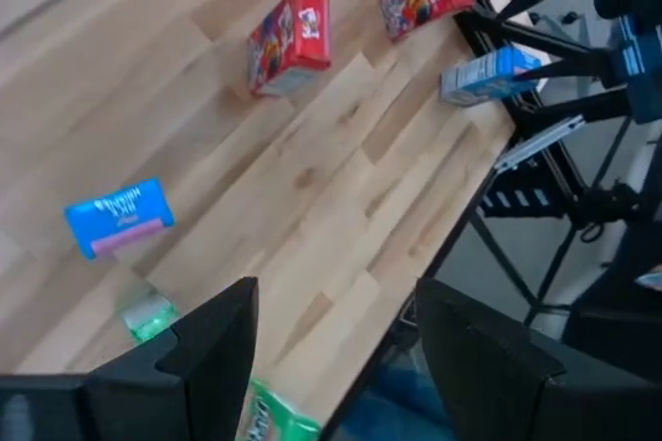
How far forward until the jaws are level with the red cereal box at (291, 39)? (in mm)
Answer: 339 millimeters.
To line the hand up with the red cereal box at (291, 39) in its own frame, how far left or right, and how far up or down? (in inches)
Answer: Move 1.0 inches left and 3.7 inches up.
